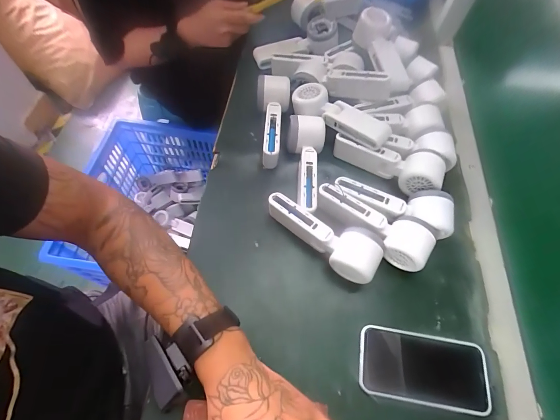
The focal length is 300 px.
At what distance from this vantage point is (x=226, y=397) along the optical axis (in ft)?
0.873

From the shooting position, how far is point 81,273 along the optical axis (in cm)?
78.4

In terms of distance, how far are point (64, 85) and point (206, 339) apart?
1411 millimetres

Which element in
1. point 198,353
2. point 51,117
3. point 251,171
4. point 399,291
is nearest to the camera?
point 198,353

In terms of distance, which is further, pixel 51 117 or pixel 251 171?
pixel 51 117

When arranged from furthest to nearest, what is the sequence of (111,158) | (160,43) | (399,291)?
(111,158) > (160,43) > (399,291)

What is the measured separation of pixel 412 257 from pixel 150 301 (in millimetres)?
313

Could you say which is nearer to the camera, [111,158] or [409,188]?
[409,188]

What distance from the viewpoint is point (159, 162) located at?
3.350ft

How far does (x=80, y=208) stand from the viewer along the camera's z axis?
313 millimetres

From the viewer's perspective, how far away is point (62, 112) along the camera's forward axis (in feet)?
4.003

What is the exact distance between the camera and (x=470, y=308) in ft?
1.279

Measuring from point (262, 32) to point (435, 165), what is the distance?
369 mm

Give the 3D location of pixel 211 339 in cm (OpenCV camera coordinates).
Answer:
(-6.6, 12.4, 29.1)

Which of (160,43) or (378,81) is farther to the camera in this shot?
(160,43)

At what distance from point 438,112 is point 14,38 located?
1.570 meters

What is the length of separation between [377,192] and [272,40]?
1.137 feet

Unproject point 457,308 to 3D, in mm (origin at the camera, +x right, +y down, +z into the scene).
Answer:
(231, 129, 393)

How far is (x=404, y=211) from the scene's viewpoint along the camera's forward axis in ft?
1.332

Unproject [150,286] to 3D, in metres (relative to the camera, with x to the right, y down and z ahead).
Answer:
(-0.136, 0.080, 0.315)

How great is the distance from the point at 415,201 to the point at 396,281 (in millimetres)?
112

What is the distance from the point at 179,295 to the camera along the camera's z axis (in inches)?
12.31

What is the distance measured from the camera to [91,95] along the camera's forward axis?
125.1 cm
